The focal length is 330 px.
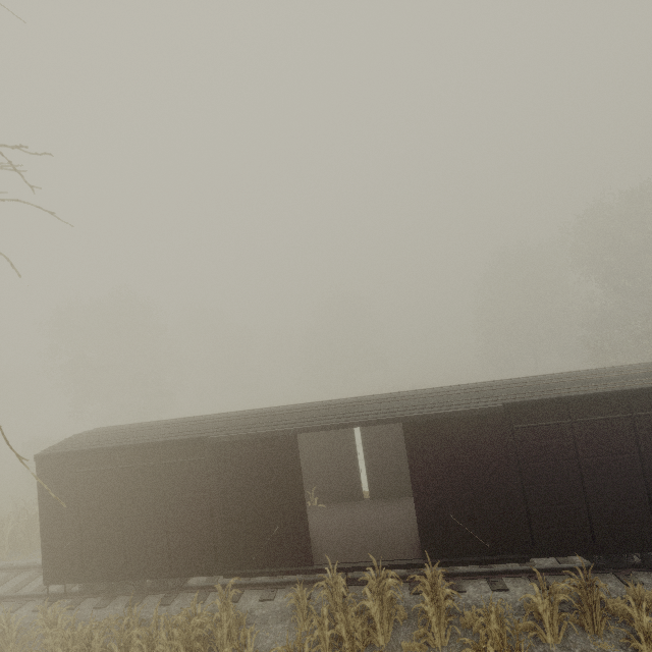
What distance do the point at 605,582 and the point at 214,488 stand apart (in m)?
10.2

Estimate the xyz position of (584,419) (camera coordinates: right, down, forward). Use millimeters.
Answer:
(6124, 2210, 7730)

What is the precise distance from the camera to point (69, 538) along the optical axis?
9.31 meters

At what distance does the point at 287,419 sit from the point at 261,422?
0.77 meters

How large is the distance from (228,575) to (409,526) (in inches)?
202

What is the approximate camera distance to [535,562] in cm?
912

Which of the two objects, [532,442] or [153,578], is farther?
[153,578]

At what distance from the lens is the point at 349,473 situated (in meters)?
11.7

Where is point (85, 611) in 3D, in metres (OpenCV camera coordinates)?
(-7.13, 8.45, 9.64)

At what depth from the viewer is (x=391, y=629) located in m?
7.51

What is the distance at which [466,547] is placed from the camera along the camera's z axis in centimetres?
791

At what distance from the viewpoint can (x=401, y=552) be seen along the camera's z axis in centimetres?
841

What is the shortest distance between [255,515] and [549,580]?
7.82 meters

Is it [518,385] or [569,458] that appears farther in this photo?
[518,385]

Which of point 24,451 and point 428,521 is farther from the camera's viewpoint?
point 24,451

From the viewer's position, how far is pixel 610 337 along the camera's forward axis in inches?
1157

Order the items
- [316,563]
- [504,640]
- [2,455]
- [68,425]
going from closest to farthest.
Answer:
[504,640]
[316,563]
[2,455]
[68,425]

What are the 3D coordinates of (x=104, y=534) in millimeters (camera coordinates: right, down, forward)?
(-6245, 5871, 9188)

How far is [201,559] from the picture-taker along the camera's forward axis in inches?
345

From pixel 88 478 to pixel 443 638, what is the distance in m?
10.0

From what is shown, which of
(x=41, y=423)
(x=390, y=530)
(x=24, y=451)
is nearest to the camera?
(x=390, y=530)
